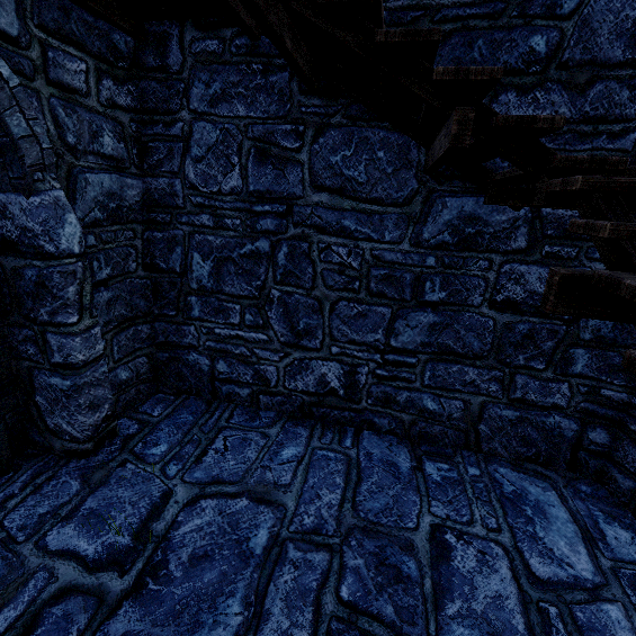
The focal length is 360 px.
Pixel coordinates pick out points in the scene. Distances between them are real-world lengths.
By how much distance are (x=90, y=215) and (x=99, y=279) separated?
2.36ft

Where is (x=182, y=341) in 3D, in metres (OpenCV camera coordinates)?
(-1.95, 0.34, 5.11)

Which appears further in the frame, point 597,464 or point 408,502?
point 597,464

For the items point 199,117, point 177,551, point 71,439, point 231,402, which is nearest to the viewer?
point 177,551

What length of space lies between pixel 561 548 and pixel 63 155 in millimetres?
6009

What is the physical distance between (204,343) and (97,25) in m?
3.74

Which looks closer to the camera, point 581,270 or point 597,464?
point 581,270

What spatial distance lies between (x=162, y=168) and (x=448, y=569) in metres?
5.18

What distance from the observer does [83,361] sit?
3674mm

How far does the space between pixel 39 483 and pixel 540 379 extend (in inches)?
217

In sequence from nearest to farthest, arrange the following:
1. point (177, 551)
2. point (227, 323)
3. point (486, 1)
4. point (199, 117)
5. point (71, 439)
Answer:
point (177, 551), point (486, 1), point (71, 439), point (199, 117), point (227, 323)

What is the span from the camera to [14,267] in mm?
3315

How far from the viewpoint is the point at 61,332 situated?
3.46 m

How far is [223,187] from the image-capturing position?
14.2 ft

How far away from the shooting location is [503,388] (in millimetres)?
4386

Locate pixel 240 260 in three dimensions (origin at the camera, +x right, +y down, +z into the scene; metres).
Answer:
(-1.00, -0.74, 4.56)

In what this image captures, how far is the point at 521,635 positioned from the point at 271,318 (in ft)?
12.1

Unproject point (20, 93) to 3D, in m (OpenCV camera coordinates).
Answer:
(-2.45, -1.84, 2.82)

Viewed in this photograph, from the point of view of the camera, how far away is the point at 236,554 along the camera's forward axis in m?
3.11

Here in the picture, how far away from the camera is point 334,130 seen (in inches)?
153

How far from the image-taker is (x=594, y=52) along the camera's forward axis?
3.29 meters

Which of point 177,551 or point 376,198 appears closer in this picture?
point 177,551

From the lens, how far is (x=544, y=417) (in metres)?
4.39
